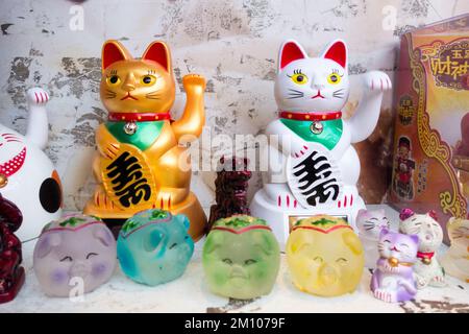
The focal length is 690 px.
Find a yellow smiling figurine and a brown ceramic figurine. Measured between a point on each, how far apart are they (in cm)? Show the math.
Yellow smiling figurine: at (324, 256), depth ≈ 44.1 cm
Brown ceramic figurine: at (230, 189), depth ≈ 52.0 cm
Gap in the image plane ≈ 7.2 cm
Depth gap = 52.0 − 44.1 = 7.9 cm
Total distance = √(gap in the image plane² + depth gap²) = √(7.2² + 7.9²) = 10.7 cm
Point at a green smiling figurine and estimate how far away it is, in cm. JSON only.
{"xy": [241, 258], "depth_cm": 43.9}
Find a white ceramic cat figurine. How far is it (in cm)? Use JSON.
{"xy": [315, 138], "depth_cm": 53.0}
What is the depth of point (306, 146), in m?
0.528
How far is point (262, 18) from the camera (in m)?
0.607
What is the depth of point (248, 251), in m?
0.440
